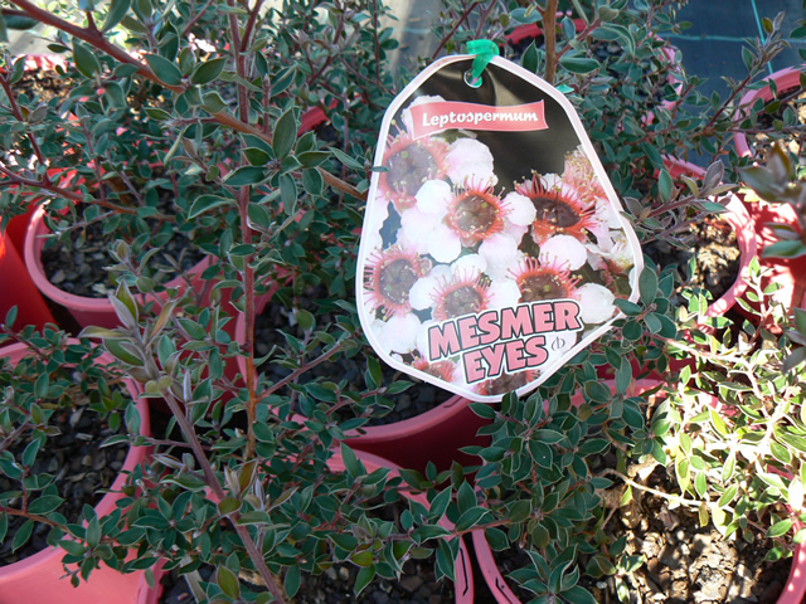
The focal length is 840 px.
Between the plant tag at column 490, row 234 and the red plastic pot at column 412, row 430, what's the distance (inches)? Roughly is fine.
6 in

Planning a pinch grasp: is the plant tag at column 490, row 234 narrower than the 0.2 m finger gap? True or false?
True

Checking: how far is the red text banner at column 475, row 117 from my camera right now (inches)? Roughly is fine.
11 in

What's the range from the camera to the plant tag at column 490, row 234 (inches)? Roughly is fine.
11 in

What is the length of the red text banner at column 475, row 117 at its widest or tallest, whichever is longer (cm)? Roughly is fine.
4 cm

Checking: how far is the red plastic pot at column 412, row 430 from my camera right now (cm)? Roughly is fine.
41 cm

